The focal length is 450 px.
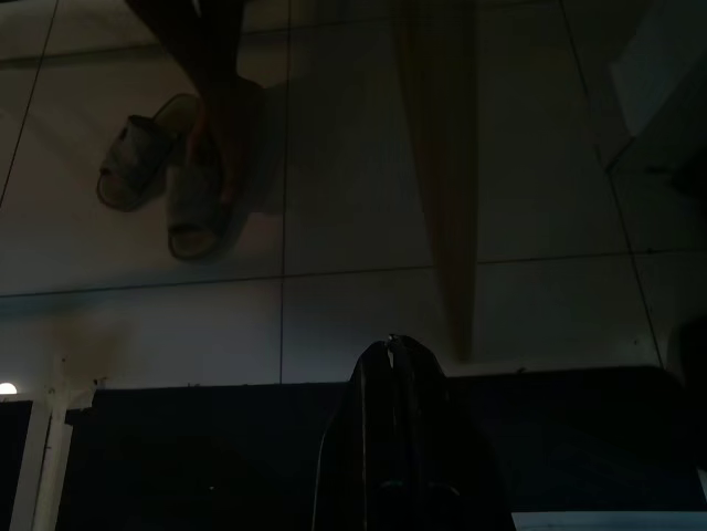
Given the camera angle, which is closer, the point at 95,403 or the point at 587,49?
the point at 95,403

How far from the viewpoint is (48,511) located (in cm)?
64.3

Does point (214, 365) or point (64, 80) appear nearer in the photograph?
point (214, 365)

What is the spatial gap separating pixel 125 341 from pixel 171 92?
50.7 cm

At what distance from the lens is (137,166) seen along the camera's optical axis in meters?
0.804

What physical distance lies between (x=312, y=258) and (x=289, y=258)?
0.038m

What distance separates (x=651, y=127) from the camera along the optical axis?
691 millimetres

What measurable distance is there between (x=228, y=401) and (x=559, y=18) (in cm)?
95.0

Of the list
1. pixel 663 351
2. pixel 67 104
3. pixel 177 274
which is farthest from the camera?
pixel 67 104

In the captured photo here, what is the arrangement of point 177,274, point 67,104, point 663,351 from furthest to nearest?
point 67,104, point 177,274, point 663,351

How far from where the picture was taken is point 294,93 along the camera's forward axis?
35.14 inches

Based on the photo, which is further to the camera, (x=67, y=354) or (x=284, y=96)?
(x=284, y=96)

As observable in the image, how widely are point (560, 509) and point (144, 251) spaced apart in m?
0.760

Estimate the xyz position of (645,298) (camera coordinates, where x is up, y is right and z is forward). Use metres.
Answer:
(-0.059, 0.452, 0.691)

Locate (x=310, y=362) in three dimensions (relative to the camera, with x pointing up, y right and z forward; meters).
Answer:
(-0.159, -0.067, 0.698)

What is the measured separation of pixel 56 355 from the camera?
2.420 feet

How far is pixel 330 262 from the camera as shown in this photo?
0.763 meters

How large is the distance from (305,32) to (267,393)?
733mm

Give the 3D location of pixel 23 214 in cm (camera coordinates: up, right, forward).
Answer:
(8.8, -62.5, 84.4)

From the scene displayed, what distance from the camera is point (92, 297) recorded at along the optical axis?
2.547 feet

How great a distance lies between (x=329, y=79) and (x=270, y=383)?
0.596m

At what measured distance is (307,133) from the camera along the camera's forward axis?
0.860m

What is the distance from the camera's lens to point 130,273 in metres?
0.786
